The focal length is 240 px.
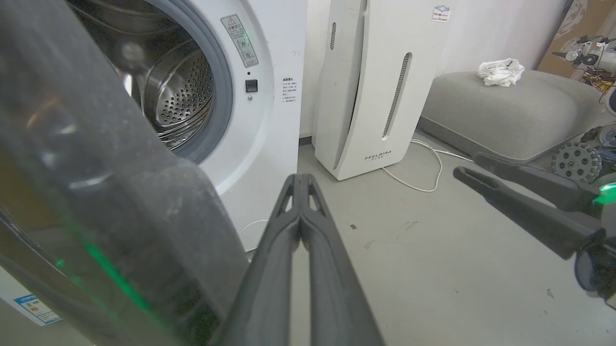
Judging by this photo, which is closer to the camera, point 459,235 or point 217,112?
point 217,112

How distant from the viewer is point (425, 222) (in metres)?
0.830

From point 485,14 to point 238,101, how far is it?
1.473 m

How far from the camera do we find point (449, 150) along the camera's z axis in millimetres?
1233

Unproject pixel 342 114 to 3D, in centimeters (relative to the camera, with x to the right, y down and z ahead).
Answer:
(13.5, -18.8, 83.4)

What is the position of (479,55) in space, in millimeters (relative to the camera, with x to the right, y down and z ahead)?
(1030, -662, 1332)

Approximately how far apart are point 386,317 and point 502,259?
0.461m

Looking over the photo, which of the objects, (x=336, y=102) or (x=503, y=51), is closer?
(x=336, y=102)

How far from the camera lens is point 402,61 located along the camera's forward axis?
29.26 inches

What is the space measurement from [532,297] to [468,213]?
32.3cm

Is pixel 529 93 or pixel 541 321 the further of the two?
pixel 529 93

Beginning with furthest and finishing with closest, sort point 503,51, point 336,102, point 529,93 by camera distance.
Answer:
point 503,51, point 529,93, point 336,102

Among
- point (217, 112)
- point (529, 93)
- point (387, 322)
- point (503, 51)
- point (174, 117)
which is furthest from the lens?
point (503, 51)

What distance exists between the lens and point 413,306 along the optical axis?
59.1 cm

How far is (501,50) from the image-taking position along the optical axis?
4.542 ft

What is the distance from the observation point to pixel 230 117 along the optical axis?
44.4cm

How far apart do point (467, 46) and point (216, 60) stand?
1.451m

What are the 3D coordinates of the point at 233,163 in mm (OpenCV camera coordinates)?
(-150, -8, 495)

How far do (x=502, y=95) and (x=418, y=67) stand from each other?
0.505 m

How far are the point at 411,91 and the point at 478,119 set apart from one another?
1.544 feet

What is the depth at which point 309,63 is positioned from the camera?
98.0cm

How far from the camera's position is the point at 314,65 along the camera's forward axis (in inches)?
39.20

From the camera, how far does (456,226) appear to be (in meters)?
0.822
